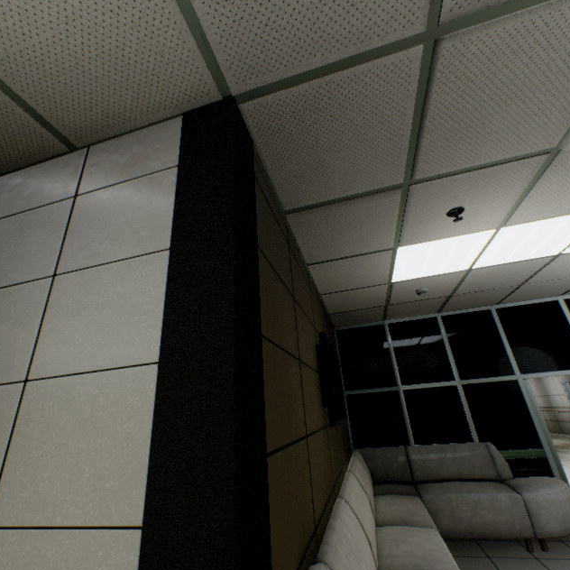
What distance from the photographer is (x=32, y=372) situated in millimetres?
1203

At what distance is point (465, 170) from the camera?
216cm

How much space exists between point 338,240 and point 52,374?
7.90 ft

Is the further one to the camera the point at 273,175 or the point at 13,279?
the point at 273,175

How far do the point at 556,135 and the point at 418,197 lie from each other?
88 cm

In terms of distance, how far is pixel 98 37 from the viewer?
1.24 m

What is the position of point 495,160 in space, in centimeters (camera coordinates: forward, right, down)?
(209, 152, -90)

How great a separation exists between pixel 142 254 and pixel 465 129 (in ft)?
6.66

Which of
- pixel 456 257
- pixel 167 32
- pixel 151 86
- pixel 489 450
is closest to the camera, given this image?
pixel 167 32

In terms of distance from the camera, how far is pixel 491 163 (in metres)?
2.11

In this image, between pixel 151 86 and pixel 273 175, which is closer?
pixel 151 86

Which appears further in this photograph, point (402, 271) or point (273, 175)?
point (402, 271)

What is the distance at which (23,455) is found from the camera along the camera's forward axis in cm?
106

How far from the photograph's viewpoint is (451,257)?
343 cm

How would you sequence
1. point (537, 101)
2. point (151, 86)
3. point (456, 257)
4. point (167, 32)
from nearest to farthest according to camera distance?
point (167, 32) < point (151, 86) < point (537, 101) < point (456, 257)

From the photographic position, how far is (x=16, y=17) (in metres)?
1.16

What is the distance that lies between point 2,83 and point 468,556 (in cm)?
598

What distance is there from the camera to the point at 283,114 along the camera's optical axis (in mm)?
1628

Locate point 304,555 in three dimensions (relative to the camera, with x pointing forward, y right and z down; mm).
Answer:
(1432, 96, 1344)

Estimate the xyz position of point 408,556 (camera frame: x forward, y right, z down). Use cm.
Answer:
(229, 98, 216)

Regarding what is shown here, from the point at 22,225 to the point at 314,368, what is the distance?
235 centimetres

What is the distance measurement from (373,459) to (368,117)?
506 centimetres

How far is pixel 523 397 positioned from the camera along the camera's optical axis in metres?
4.76
